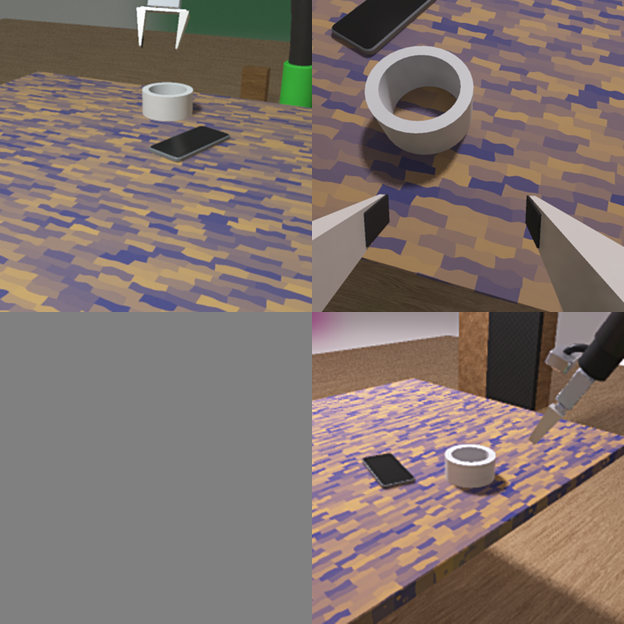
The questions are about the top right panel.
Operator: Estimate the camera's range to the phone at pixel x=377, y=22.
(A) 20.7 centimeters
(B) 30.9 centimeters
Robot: B
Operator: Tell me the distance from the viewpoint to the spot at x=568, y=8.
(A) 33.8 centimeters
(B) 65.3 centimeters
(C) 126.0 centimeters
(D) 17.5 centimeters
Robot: A
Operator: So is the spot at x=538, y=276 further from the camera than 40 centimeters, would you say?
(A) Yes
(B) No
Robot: B
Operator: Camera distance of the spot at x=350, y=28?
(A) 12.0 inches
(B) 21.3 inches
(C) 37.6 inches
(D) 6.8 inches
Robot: A
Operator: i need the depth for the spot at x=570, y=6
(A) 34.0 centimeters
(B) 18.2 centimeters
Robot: A
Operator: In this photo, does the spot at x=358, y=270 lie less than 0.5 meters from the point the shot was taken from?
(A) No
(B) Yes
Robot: A
